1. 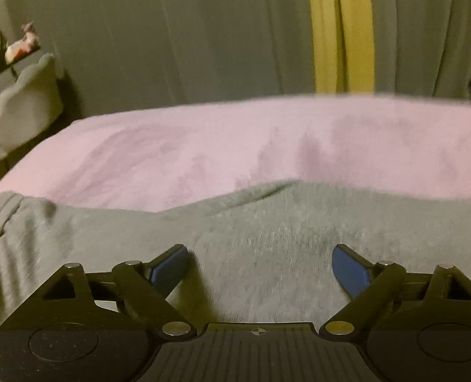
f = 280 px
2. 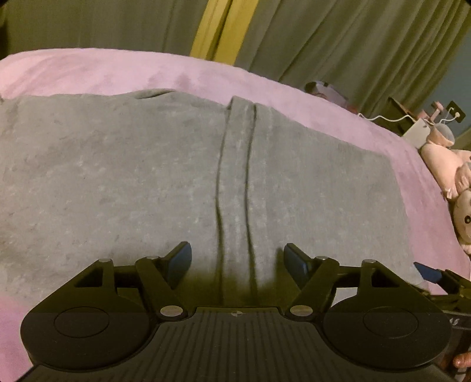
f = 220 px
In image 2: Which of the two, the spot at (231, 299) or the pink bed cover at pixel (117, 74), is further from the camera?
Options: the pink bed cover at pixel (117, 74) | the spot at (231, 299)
the pink bed cover at pixel (117, 74)
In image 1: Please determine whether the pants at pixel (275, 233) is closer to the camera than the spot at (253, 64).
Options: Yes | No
Yes
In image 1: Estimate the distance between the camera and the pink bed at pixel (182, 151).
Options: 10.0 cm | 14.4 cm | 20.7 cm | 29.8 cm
29.8 cm
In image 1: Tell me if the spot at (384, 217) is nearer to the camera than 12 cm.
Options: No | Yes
No
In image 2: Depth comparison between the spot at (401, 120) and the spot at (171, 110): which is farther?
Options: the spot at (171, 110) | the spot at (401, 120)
the spot at (401, 120)
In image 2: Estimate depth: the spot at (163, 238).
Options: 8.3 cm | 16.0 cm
16.0 cm
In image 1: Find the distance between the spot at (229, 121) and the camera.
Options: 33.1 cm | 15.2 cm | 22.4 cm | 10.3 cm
33.1 cm
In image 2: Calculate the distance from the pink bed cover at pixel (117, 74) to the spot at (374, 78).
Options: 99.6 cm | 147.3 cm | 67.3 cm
147.3 cm
